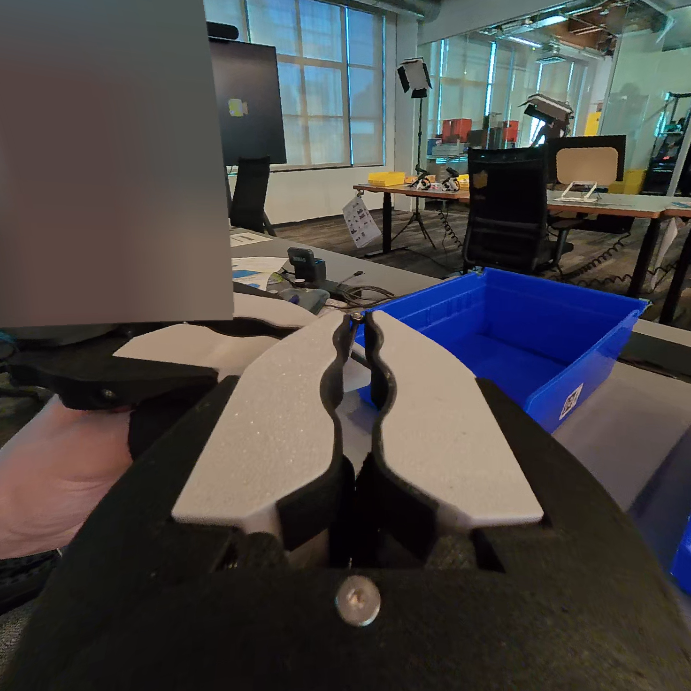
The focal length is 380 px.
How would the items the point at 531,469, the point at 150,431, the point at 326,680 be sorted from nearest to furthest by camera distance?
the point at 326,680 < the point at 531,469 < the point at 150,431

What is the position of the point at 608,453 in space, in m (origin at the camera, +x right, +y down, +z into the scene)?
(0.255, 0.104, 0.358)

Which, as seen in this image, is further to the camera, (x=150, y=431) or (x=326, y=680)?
(x=150, y=431)

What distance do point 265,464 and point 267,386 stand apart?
0.078 ft

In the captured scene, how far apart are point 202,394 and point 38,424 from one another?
0.292 ft

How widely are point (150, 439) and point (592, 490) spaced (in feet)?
0.447

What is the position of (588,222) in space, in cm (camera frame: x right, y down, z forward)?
(138.4, -69.9, 209.4)

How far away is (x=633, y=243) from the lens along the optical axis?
4.033 metres

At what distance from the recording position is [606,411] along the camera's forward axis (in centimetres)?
41.4

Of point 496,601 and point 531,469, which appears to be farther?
point 531,469

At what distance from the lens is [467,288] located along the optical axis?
0.548 m

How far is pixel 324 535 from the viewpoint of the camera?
0.293 metres

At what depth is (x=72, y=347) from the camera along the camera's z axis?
5.57 inches

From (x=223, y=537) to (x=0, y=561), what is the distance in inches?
7.93

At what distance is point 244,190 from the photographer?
7.655 ft

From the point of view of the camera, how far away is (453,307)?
0.538 m

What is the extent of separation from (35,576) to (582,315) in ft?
1.857

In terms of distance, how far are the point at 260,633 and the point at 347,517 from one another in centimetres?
28.0

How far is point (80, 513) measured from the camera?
6.78 inches

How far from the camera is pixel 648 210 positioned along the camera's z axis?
1857 millimetres

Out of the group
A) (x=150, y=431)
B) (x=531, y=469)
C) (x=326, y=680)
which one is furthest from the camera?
(x=150, y=431)

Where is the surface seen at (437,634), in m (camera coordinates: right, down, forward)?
(0.012, 0.036, 0.047)
